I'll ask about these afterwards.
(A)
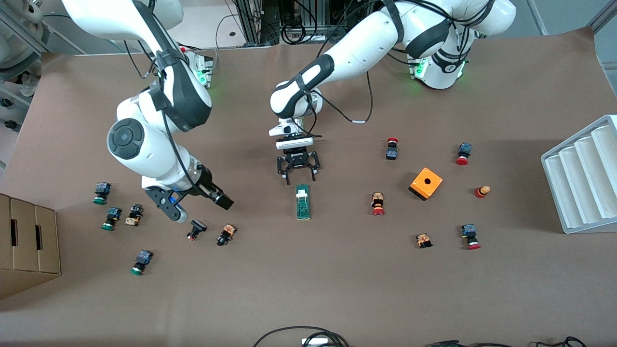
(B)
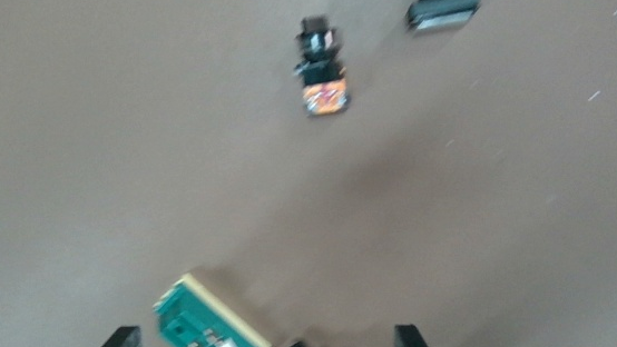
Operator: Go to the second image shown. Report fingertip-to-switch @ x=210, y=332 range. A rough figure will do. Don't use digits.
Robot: twenty-eight centimetres
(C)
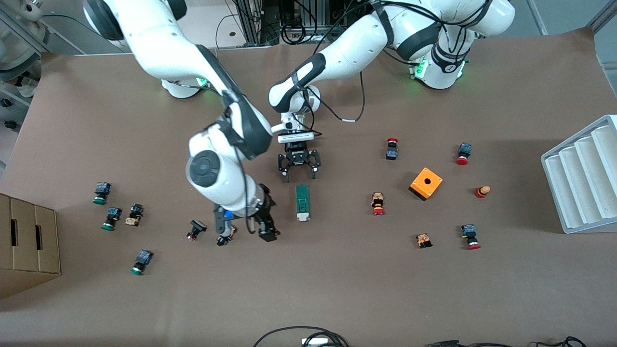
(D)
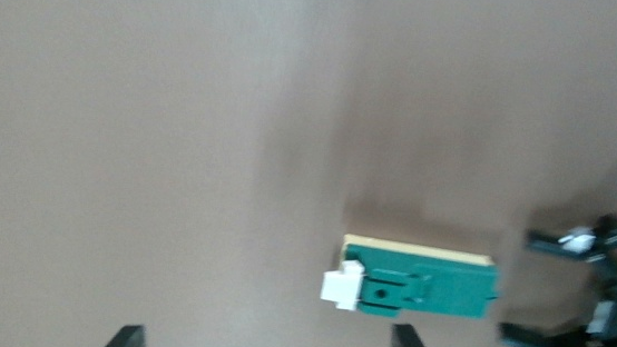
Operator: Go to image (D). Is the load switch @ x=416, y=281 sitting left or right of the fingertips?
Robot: right
